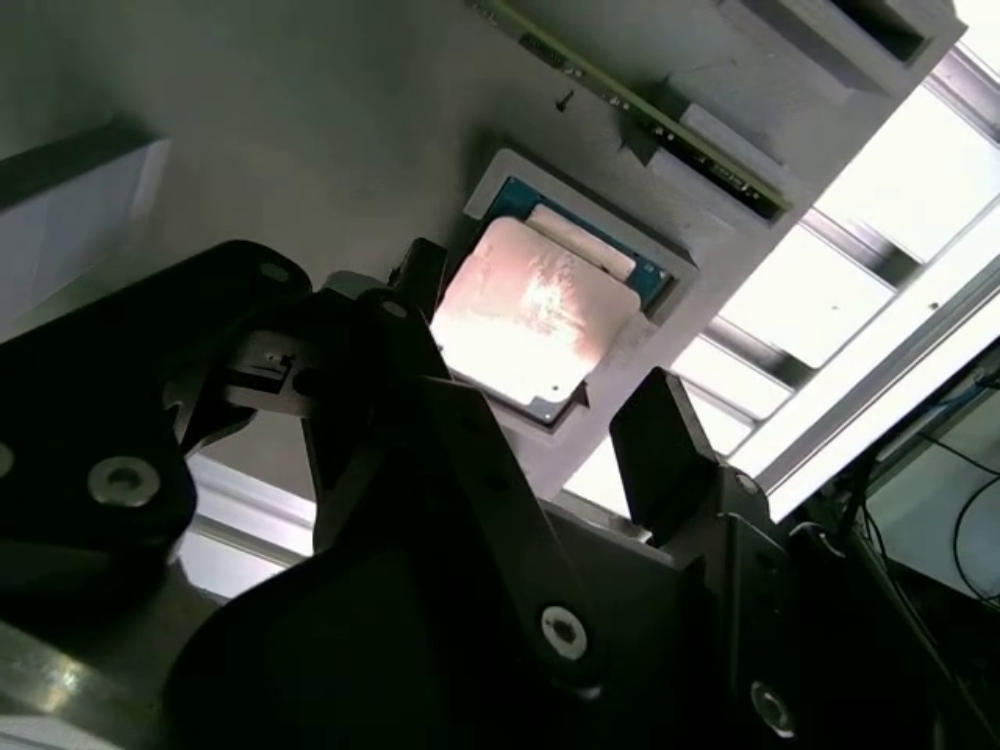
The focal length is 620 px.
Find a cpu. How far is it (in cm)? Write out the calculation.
Pixel: (530, 313)
Edges: (455, 277), (598, 363)
Apparent size = sqrt((598 - 455)^2 + (363 - 277)^2) = 167 px
Real size ≈ 4.3 cm
Distance = focal length * real size / apparent size = 620 * 4.3 / 167 = 16.0 cm
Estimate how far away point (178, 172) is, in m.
0.151
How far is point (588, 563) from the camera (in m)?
0.085
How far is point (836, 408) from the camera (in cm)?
19.5
